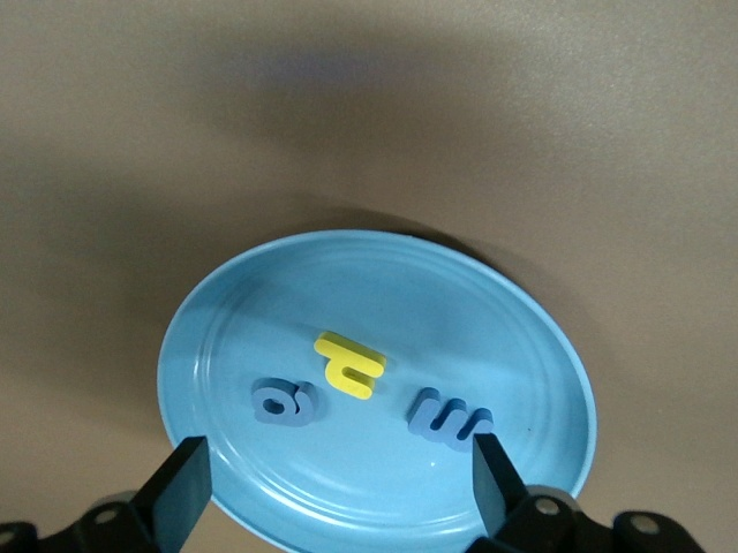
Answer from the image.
- is the blue plate at pixel (x=341, y=483) farther than 46 mm from the gripper fingertips, measured straight-line? Return a boolean.
- True
- From the gripper's fingertips, is the yellow foam letter at pixel (x=354, y=365) farther than 70 mm away in a straight line? Return a boolean.
- False
